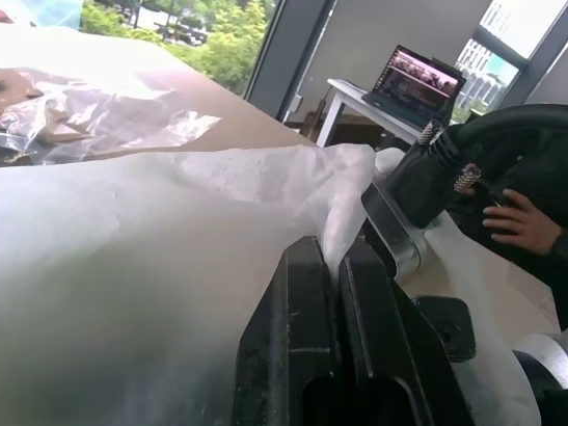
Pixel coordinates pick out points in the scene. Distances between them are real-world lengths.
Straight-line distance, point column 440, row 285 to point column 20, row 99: 0.377 m.
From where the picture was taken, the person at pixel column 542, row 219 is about 0.848 m away.
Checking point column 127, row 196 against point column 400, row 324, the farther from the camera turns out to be point column 127, row 196.
